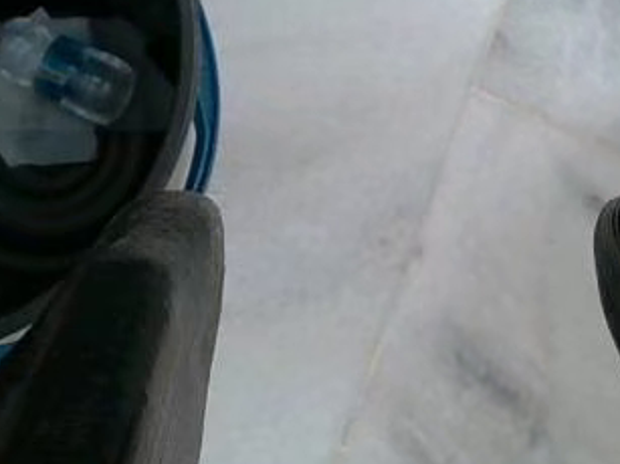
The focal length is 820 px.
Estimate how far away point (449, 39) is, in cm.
67.4
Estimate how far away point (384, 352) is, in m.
0.651
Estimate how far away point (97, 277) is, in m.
0.069
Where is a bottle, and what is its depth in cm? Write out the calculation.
Pixel: (69, 71)
Opposite edges: (31, 87), (63, 35)
Span in the image = √((63 - 31)² + (87 - 35)²) = 61 px
Actual span ≈ 4.7 cm
Distance from the camera = focal length × actual span / span in the image = 820 × 4.7 / 61 = 63.2 cm
